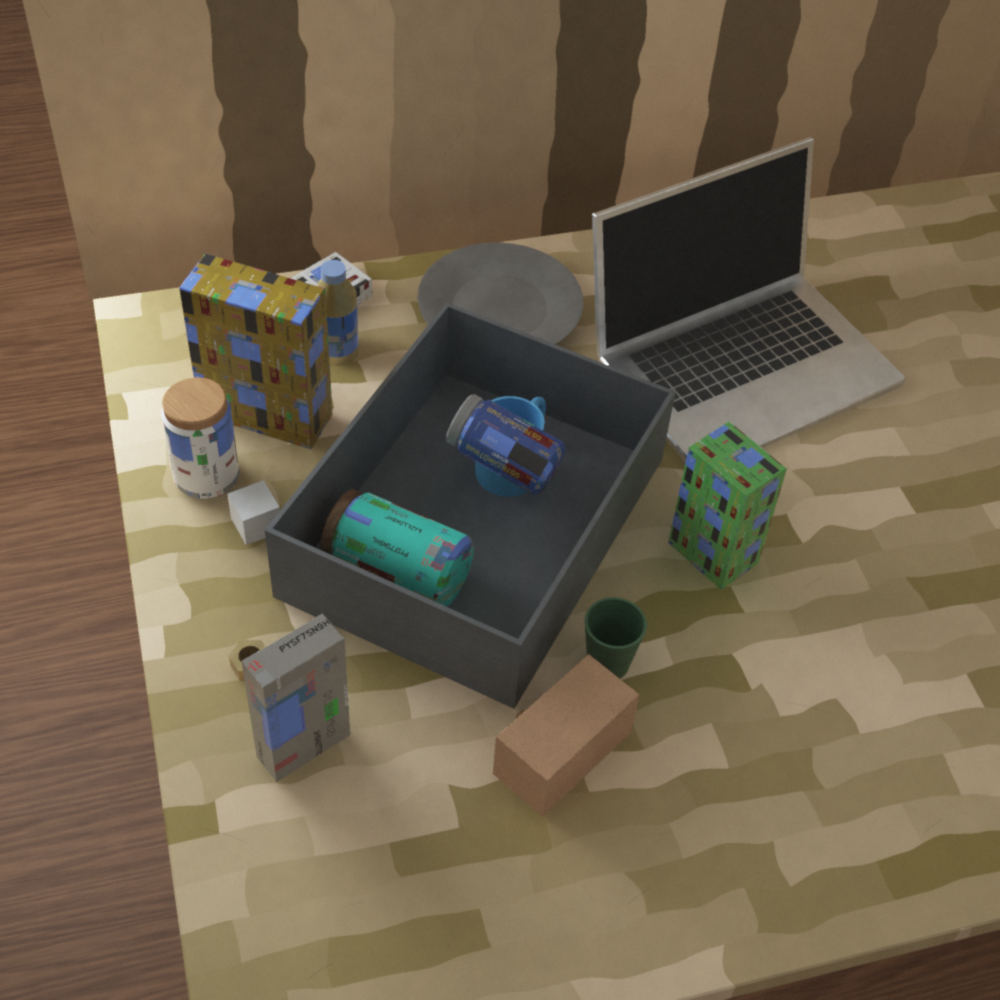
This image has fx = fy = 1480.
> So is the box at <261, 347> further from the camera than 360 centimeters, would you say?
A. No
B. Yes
A. No
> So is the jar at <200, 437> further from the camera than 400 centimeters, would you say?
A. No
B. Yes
A. No
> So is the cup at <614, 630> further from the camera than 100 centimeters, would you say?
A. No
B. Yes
B. Yes
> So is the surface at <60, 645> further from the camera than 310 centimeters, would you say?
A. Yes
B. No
B. No
